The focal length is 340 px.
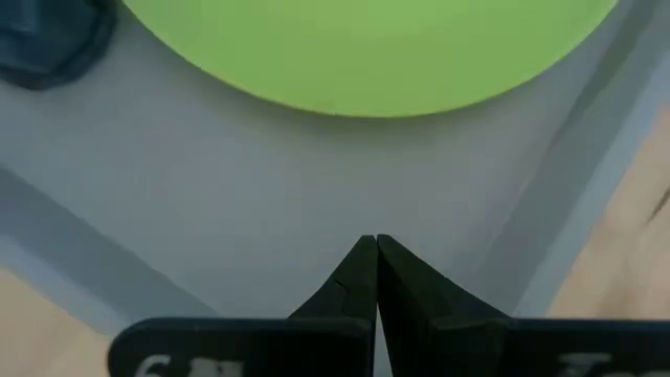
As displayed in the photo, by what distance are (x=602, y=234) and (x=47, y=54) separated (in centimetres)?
24.8

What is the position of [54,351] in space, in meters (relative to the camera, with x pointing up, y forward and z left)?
(-0.063, 0.133, 0.113)

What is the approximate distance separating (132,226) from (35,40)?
0.08 metres

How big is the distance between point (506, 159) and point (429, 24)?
0.225 ft

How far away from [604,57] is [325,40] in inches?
5.20

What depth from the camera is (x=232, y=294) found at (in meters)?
0.14

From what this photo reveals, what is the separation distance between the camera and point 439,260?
14.5 cm

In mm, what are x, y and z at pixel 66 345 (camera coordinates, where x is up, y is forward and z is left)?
(-61, 134, 108)

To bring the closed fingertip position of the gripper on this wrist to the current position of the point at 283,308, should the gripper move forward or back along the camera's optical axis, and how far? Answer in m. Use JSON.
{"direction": "forward", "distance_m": 0.028}

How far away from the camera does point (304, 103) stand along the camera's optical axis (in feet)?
0.43

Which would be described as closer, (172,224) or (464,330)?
(464,330)

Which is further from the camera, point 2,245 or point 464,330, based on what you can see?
point 2,245

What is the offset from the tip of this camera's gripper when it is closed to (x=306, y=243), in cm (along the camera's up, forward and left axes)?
(-0.2, 3.3, 2.3)

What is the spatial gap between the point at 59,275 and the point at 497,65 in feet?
0.65

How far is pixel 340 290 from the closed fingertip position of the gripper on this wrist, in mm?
42

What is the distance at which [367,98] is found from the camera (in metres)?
0.13

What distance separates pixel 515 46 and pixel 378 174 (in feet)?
0.25

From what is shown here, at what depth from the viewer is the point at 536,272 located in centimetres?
13.1

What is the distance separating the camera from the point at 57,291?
0.14 meters

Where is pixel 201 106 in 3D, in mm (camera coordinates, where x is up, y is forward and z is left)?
(37, 146, 59)

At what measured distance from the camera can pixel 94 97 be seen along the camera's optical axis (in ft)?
0.47

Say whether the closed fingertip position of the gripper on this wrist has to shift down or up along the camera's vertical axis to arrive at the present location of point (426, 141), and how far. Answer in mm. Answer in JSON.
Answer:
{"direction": "up", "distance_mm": 41}

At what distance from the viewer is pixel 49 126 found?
5.59 inches

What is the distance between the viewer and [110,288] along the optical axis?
0.448ft
